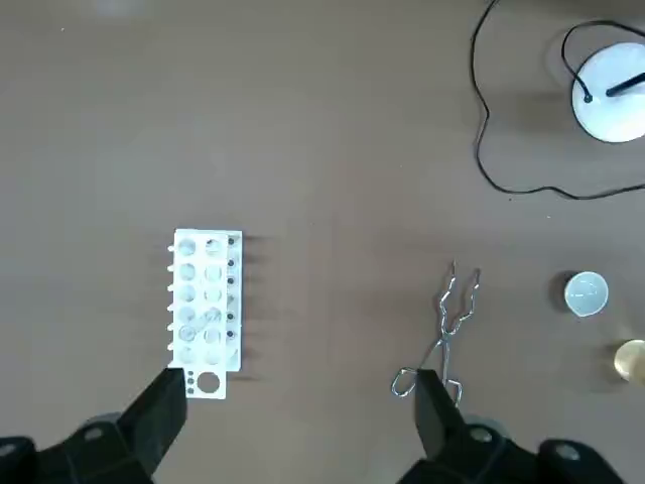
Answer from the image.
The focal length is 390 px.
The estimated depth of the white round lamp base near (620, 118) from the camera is 56.9 cm.
